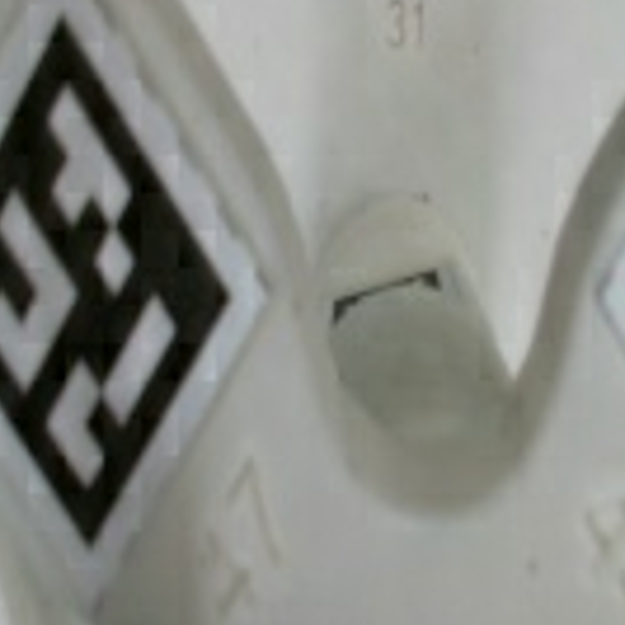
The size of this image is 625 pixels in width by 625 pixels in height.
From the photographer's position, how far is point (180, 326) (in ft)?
0.209

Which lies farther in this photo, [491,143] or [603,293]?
[491,143]

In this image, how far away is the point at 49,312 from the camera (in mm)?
64

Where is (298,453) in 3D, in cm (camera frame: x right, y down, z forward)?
(-0.1, 0.7, 6.6)

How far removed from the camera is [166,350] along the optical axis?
0.211 feet

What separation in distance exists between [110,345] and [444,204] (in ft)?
0.391

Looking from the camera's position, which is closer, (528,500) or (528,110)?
(528,500)

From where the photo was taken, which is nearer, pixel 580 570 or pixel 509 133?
pixel 580 570

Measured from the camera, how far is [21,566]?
185 mm

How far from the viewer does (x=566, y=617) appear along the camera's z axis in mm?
67

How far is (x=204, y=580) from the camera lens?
0.069m

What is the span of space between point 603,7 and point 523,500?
12.0 cm

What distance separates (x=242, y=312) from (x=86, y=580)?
0.021 m

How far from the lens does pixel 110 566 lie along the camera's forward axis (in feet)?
0.226

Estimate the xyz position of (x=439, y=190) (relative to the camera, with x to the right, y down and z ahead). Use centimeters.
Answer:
(3.0, -1.6, 17.2)

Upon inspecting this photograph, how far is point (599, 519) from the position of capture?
0.065 metres

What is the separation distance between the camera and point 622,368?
61 millimetres

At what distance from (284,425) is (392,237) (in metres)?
0.090

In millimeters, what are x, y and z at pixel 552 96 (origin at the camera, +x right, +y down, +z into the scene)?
(55, -28, 168)

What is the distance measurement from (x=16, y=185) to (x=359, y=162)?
11.6 centimetres
